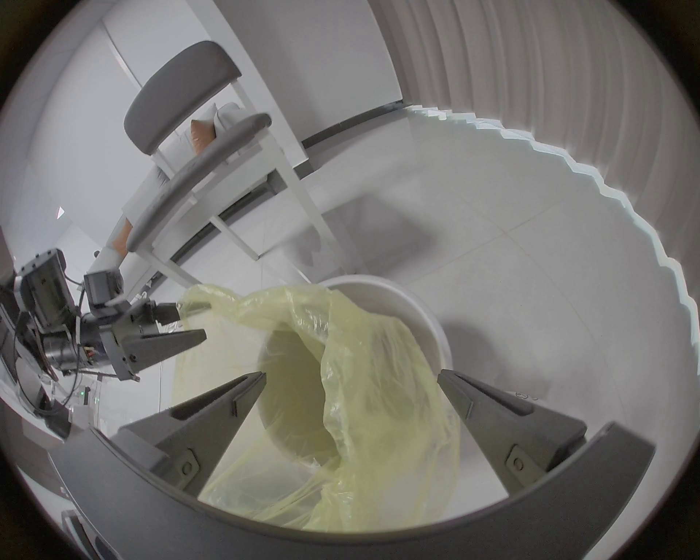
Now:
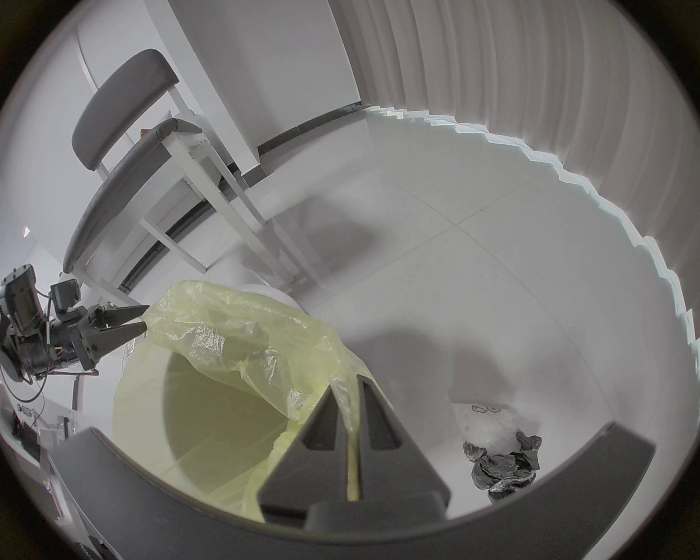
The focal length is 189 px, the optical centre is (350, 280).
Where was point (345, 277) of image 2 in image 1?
[404, 274]
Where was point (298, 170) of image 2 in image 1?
[346, 167]
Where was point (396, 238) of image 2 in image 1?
[450, 242]
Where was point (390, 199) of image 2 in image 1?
[443, 203]
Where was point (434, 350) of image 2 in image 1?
[484, 345]
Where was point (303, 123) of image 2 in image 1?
[346, 119]
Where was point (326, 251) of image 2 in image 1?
[384, 248]
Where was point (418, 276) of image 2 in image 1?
[472, 279]
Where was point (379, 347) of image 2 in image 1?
hidden
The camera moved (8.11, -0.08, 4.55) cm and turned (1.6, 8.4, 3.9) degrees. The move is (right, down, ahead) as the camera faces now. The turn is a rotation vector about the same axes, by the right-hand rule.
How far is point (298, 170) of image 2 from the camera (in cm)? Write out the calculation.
Same point in image 1: (346, 167)
Lens distortion: too large to triangulate
Depth by eye ≈ 94.2 cm
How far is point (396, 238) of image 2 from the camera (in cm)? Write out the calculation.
Same point in image 1: (450, 242)
Lens distortion: too large to triangulate
Depth by eye ≈ 47.9 cm
